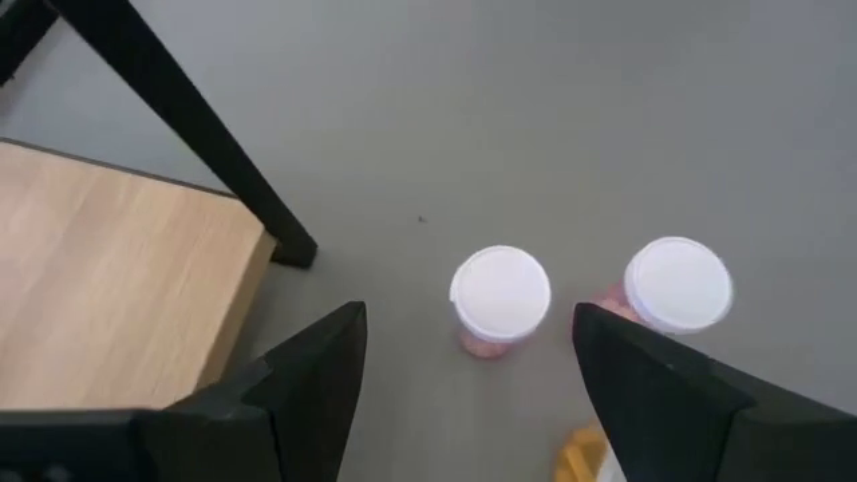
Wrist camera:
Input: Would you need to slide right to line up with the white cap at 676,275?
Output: Yes.
